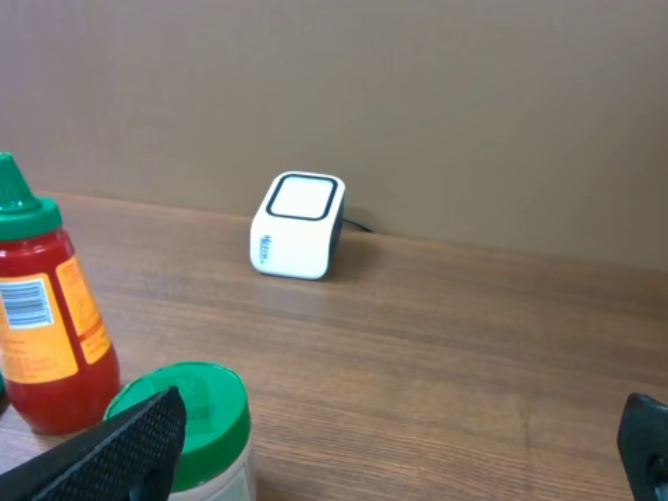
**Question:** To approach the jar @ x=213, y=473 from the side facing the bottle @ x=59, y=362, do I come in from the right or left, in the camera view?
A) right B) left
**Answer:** B)

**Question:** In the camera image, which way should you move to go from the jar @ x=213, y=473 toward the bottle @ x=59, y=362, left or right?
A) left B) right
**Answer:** A)

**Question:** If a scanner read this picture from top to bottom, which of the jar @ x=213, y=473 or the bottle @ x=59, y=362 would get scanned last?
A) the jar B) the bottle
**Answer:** A)

